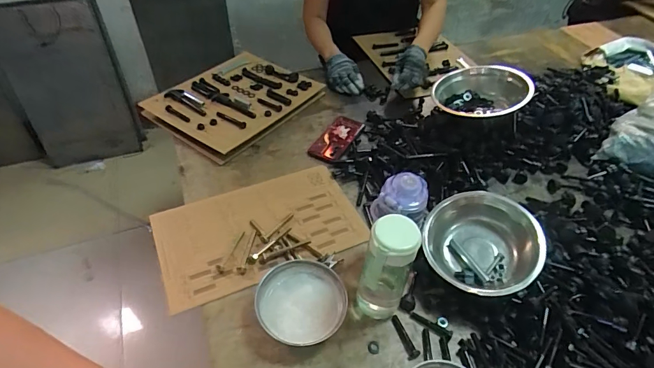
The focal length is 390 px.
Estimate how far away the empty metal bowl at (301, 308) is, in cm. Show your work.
Edge pixels: (253, 302), (348, 302)
True size across the view ≈ 15.5 cm
Size in the image = 348 − 253 = 95 px
Depth = focal length × true size ÷ size in the image = 390 × 15.5 ÷ 95 = 63.6 cm
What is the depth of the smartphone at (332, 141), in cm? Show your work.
Edge pixels: (354, 120), (318, 159)
True size across the view ≈ 13.3 cm
Size in the image = √((354 − 318)² + (159 − 120)²) = 53 px
Depth = focal length × true size ÷ size in the image = 390 × 13.3 ÷ 53 = 97.9 cm
